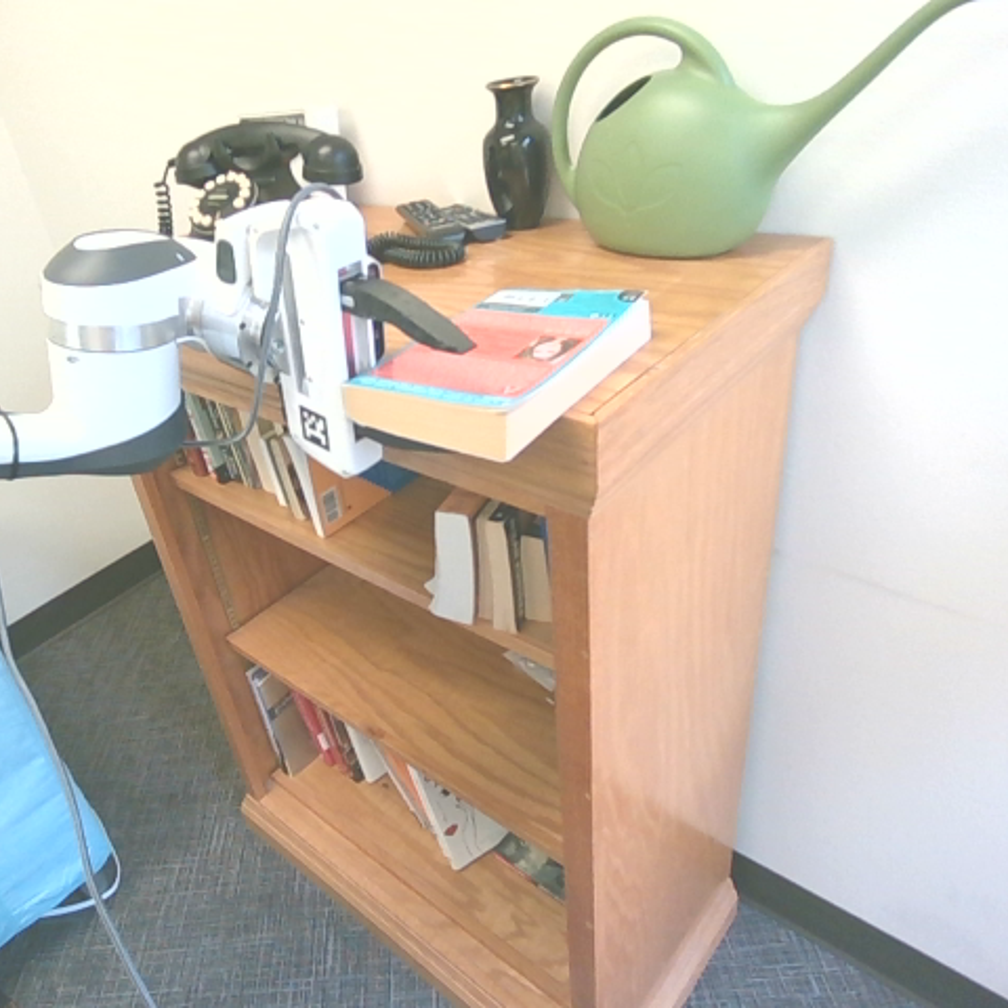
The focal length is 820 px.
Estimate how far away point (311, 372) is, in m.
0.591
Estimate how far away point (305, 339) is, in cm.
57.6
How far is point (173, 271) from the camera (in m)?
0.597
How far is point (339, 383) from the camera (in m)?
0.575
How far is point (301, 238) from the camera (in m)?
0.523
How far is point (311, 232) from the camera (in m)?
0.513
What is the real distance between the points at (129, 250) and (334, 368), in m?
0.167
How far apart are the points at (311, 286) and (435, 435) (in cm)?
12.7
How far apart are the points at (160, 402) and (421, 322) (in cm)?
23.0
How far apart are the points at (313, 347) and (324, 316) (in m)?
0.032
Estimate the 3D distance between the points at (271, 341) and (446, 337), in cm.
15.7
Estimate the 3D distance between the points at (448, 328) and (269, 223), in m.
0.141
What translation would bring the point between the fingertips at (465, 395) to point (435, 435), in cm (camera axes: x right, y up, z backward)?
-1.6, -2.2, -3.1
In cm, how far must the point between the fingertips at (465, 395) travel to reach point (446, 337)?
4.4
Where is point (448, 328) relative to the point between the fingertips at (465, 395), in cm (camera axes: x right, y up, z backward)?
-1.2, 3.7, 2.2
